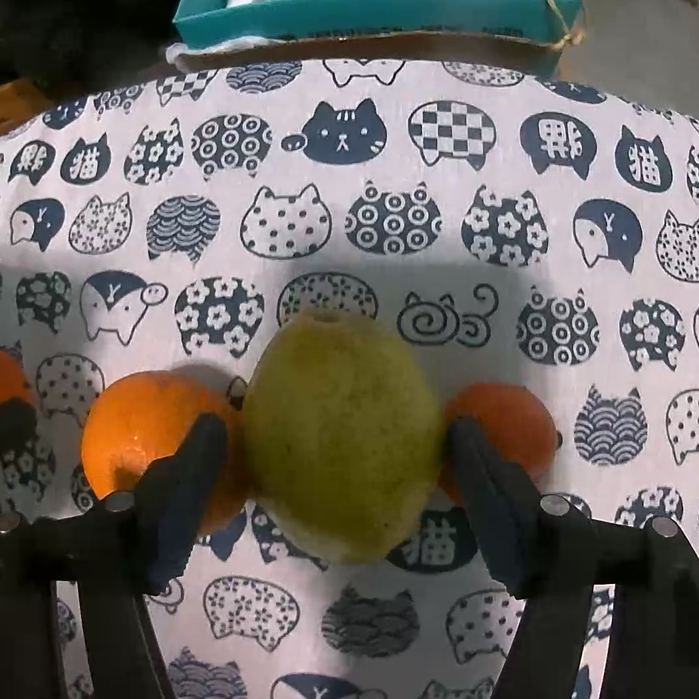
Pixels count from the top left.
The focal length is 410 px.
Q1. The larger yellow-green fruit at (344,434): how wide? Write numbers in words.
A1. Five centimetres.

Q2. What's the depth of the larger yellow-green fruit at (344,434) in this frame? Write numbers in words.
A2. Nine centimetres.

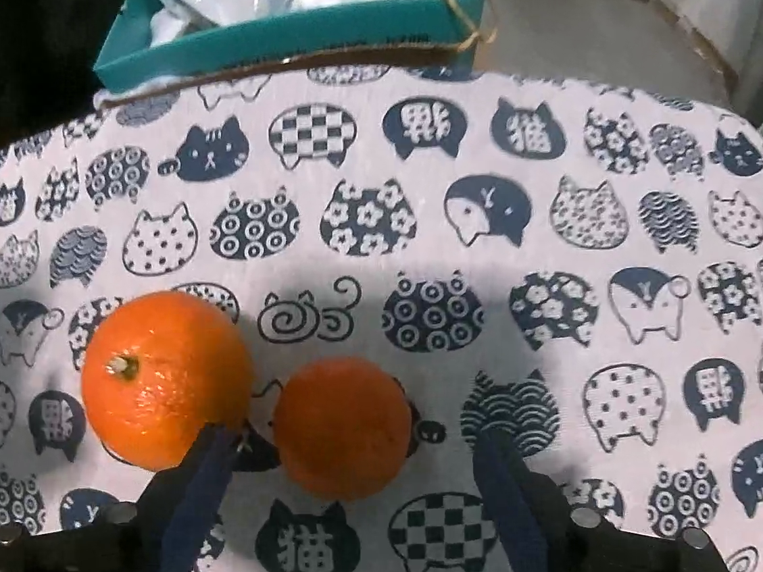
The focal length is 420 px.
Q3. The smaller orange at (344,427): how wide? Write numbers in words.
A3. Four centimetres.

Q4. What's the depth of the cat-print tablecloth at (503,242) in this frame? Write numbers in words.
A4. Seventeen centimetres.

